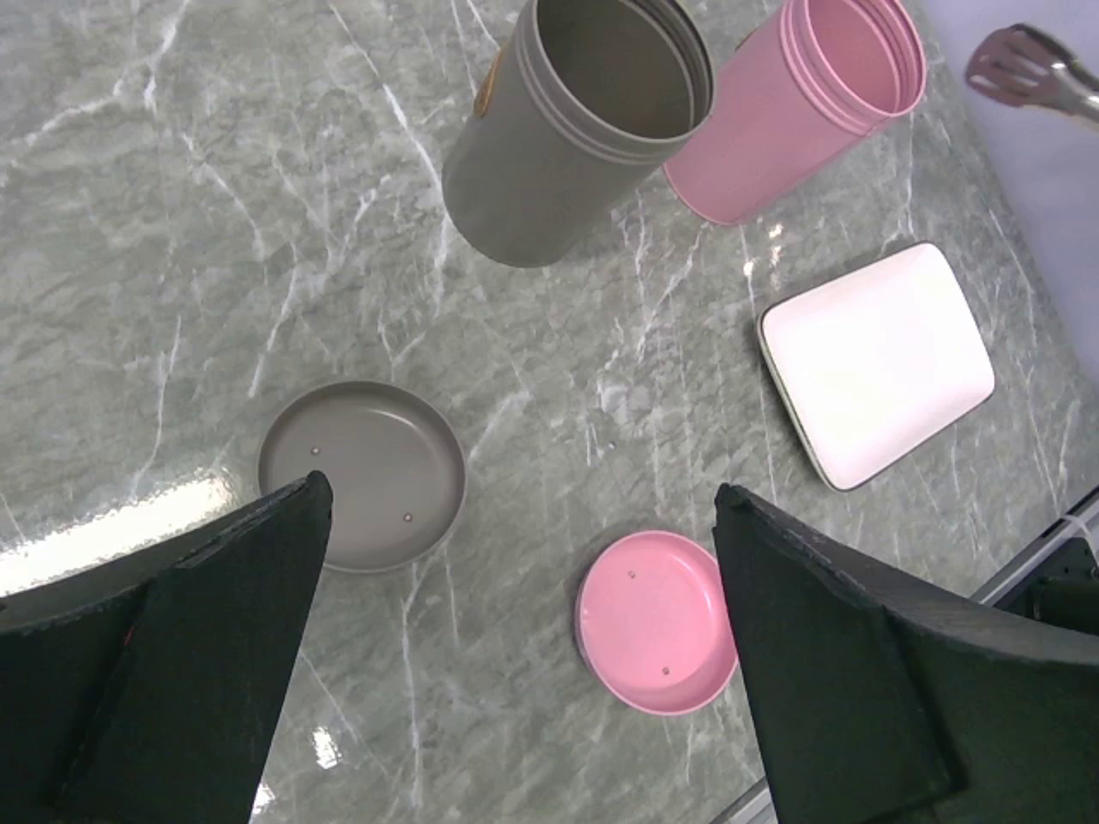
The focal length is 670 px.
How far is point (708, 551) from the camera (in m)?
0.443
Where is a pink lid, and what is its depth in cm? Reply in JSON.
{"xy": [656, 618], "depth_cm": 44.2}
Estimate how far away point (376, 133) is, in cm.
43.7
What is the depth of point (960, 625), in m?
0.072
